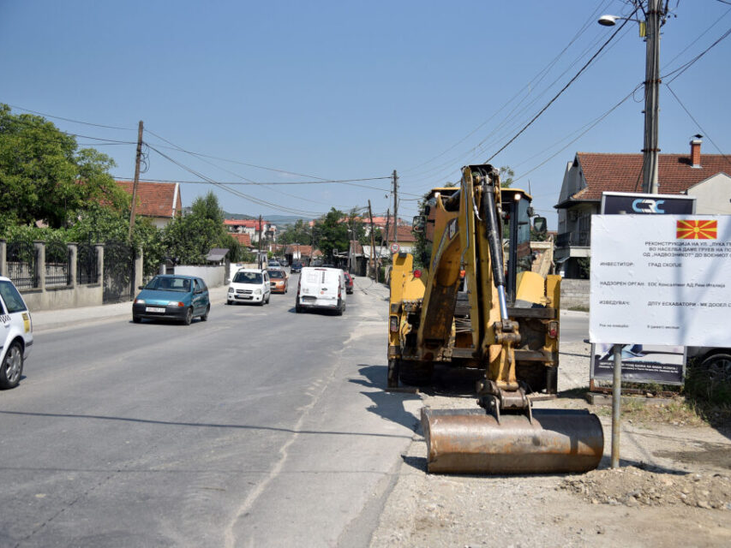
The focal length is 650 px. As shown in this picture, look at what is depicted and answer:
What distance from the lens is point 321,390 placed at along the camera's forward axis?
10161mm

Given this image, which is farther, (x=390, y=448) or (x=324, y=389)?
(x=324, y=389)

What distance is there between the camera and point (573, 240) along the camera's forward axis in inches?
1570

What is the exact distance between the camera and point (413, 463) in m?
6.24

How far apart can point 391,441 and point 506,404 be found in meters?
2.07

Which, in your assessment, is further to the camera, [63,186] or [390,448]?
[63,186]

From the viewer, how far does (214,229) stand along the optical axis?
46779 millimetres

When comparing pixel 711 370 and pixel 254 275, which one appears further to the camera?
pixel 254 275

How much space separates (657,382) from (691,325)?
334 centimetres

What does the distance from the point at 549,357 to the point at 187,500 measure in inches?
230

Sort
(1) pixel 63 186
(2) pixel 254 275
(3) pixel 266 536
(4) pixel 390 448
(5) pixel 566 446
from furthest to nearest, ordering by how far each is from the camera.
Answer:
1. (1) pixel 63 186
2. (2) pixel 254 275
3. (4) pixel 390 448
4. (5) pixel 566 446
5. (3) pixel 266 536

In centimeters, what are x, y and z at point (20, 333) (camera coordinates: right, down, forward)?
(-490, 85, 937)

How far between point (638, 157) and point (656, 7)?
3399 cm

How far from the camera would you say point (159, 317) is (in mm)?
19793

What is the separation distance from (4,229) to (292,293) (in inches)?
750

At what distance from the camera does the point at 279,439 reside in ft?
23.0

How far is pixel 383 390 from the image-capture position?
10.4m

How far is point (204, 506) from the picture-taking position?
4892mm

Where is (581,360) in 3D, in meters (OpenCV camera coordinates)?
(4.75, 1.91, 14.26)

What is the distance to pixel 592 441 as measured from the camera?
5601mm

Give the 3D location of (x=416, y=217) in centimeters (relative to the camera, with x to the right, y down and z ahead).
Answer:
(77, -84, 975)

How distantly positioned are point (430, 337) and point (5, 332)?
19.0 ft

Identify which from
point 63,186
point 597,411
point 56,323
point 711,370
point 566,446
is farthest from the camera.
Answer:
point 63,186
